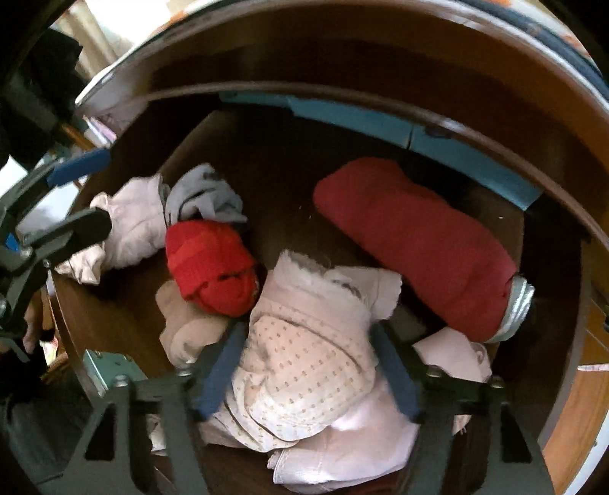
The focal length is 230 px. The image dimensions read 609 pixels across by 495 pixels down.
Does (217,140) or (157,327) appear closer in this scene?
(157,327)

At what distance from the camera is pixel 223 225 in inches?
7.17

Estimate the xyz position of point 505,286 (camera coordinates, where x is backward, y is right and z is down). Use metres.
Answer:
(-0.117, 0.135, 0.016)

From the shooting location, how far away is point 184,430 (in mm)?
50

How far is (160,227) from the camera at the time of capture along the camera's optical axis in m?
0.212

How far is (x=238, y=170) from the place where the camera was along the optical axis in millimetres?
260

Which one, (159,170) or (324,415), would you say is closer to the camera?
(324,415)

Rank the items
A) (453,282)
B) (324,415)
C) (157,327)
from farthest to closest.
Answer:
1. (157,327)
2. (453,282)
3. (324,415)

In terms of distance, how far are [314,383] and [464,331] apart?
11.3 cm

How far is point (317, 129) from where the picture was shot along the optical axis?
0.258 meters

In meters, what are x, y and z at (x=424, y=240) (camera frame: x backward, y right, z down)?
(-0.145, 0.081, -0.015)

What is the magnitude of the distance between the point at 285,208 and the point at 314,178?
4.6 centimetres

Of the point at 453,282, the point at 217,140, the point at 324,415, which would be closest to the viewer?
the point at 324,415

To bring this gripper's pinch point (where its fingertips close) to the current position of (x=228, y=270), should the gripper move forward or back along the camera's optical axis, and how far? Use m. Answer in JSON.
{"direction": "forward", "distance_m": 0.037}

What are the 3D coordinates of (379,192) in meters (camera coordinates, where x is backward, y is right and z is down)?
(-0.163, 0.054, -0.053)

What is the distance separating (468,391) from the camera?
2.53 inches

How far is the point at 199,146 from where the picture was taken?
290 millimetres

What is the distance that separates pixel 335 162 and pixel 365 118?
6.6 cm

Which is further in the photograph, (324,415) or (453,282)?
(453,282)

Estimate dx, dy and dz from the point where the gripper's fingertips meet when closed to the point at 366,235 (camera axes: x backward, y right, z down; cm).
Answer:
(-4.2, 4.4, -5.7)

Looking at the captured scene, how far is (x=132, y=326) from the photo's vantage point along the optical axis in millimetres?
205

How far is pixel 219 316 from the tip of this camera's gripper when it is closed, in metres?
0.084

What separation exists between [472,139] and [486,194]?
0.177 m

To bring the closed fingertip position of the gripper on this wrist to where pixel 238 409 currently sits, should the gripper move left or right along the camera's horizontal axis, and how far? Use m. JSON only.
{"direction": "left", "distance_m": 0.038}

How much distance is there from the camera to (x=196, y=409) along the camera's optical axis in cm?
6.2

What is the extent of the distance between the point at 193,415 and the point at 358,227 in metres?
0.159

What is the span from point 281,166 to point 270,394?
22.9 centimetres
